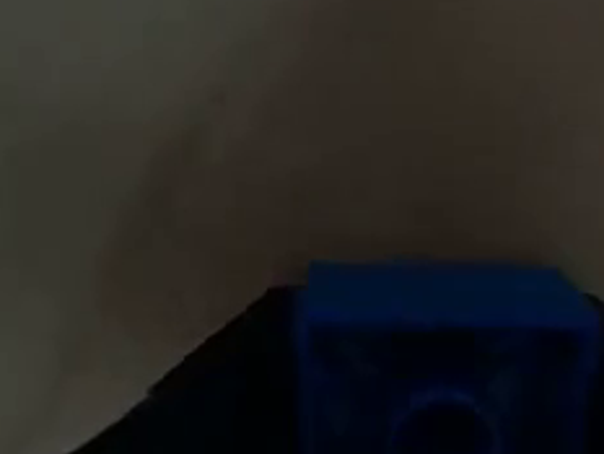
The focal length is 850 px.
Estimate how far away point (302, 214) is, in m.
0.10
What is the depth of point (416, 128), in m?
0.10
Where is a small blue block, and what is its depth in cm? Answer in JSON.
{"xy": [444, 346], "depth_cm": 8.2}
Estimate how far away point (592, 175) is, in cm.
9.8
